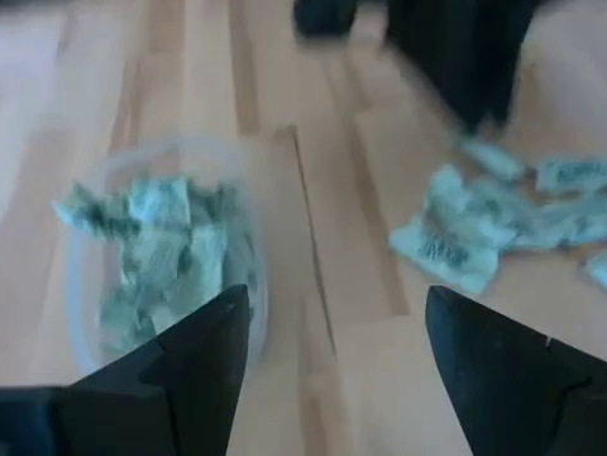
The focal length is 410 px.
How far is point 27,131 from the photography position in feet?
1.101

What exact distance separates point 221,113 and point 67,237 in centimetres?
14.2

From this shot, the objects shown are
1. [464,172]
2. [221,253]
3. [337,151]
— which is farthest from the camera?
[337,151]

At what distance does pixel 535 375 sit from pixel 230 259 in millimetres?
151

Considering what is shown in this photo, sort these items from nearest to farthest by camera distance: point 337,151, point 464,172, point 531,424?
point 531,424
point 464,172
point 337,151

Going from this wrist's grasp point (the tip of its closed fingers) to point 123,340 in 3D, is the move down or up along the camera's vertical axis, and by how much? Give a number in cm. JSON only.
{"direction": "down", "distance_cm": 3.3}

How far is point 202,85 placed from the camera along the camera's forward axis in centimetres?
33.7

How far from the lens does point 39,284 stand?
25.7cm

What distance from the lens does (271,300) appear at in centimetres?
23.2

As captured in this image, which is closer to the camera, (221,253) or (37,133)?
(221,253)

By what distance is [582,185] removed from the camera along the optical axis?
0.780 feet

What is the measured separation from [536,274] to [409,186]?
8.8 cm

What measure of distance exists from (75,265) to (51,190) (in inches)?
2.90

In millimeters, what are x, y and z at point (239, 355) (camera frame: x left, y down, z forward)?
(15, 29, 92)

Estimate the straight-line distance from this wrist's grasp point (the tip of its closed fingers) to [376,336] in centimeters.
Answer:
11.4

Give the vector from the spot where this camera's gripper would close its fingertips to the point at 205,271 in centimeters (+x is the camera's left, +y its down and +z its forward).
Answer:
(5.5, -0.1, 7.8)

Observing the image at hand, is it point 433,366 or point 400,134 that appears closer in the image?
point 433,366

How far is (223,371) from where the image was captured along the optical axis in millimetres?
81

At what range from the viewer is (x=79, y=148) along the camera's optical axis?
0.317m

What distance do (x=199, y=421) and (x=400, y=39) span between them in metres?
0.227

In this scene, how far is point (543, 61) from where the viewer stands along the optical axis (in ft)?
0.992

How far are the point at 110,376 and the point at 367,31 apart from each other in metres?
0.353

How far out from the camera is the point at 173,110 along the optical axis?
32.6cm

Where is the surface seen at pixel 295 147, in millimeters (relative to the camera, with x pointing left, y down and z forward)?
(6, -56, 290)

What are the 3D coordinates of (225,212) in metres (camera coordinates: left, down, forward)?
(0.042, -0.008, 0.222)

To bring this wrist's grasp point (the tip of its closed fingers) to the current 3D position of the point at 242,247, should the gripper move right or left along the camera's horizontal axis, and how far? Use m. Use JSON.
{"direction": "left", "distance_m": 0.040}
